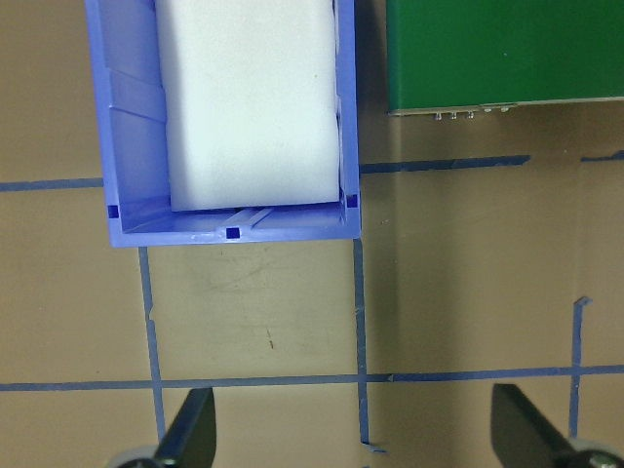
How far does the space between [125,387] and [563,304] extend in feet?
1.64

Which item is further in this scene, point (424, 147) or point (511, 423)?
point (424, 147)

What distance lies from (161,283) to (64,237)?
0.12 metres

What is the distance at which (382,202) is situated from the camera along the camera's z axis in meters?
0.47

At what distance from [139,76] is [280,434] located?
410 millimetres

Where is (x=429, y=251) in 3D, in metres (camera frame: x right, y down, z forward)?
(0.121, 0.018, 0.481)

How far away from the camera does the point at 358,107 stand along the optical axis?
46.0cm

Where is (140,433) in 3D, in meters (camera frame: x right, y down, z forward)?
(-0.208, 0.236, 0.535)

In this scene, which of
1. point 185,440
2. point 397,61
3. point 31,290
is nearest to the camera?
point 185,440

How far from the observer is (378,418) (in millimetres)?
515

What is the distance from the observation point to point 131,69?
387 mm

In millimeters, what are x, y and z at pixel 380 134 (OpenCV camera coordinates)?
(66, -103, 463)

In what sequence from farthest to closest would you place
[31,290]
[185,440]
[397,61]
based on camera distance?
[31,290] → [397,61] → [185,440]

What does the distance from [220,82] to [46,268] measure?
0.953 ft

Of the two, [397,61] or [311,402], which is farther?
[311,402]

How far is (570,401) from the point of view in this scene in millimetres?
501

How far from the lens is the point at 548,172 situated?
0.46 metres

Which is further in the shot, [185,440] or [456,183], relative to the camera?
[456,183]

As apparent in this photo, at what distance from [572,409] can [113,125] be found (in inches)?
21.54

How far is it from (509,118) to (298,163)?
0.712ft

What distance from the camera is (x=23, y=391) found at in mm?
535

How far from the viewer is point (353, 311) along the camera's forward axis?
496 millimetres

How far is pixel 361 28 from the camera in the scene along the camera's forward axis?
0.45 meters
